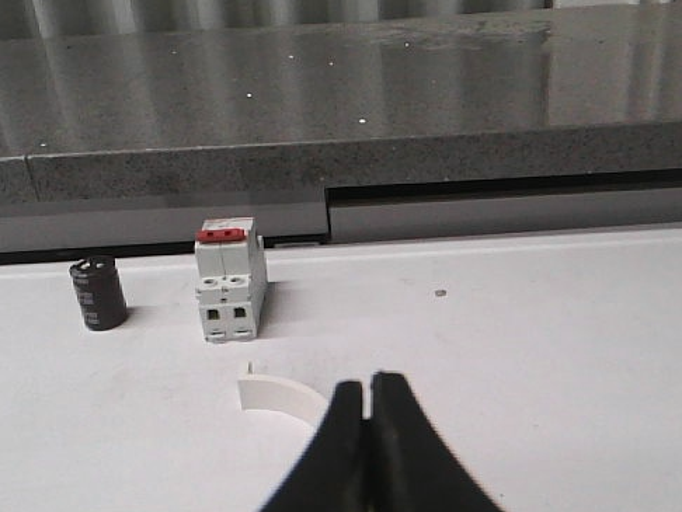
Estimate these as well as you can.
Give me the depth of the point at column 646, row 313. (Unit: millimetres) The depth is 466 mm.
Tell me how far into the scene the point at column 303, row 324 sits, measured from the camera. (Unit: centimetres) Close to 48.8 cm.
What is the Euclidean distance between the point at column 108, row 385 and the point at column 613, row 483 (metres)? It comes to 0.301 m.
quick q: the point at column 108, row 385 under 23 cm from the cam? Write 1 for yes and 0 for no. 0
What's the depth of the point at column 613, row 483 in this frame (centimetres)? Maybe 33.9 cm.
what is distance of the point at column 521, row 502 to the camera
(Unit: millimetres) Maybe 334 mm.
